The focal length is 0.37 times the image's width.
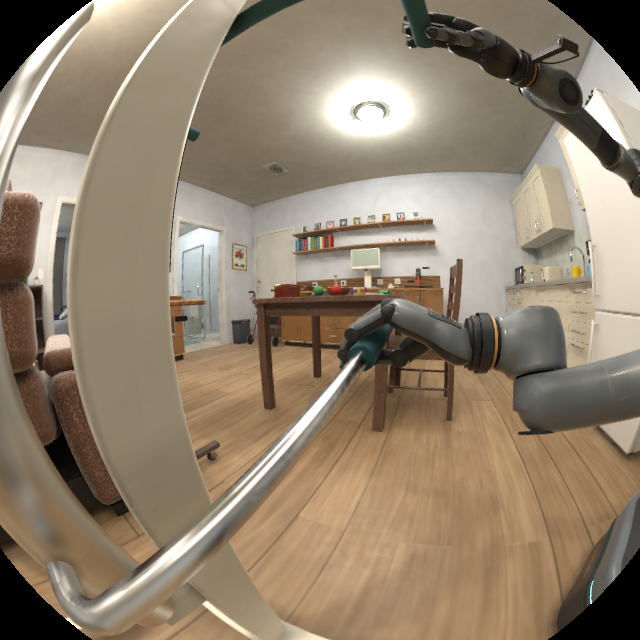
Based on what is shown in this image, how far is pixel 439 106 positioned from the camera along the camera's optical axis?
1.49 meters

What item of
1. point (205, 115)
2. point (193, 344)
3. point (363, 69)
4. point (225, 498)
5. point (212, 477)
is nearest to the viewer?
point (225, 498)

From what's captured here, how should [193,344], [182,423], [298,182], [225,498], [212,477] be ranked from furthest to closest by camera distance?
[193,344]
[298,182]
[212,477]
[182,423]
[225,498]

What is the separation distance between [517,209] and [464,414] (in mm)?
3125

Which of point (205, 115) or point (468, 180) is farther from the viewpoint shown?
point (468, 180)

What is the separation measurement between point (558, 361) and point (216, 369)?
107.56 inches

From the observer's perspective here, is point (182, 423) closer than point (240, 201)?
Yes

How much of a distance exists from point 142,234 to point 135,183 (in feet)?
0.09

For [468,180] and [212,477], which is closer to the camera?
[212,477]

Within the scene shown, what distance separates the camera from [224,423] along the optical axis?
128.4 cm

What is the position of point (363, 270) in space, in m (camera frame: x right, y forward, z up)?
(0.681, 3.612, 0.775)

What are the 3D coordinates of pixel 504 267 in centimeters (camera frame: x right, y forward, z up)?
(268.1, 265.2, 76.3)

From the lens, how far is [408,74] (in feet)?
3.77

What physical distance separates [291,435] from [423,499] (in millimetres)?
891

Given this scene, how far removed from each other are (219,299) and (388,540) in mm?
4107

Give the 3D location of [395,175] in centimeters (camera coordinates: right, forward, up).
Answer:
(121.5, 318.8, 232.6)

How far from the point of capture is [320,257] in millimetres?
3907

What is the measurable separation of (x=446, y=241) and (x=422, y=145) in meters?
1.43

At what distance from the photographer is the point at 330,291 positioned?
1435 mm

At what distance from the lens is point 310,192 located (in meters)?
3.87

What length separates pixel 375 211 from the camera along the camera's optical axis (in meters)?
3.42

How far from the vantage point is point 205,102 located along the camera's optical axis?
4.607ft

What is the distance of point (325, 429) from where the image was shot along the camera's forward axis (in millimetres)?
1253
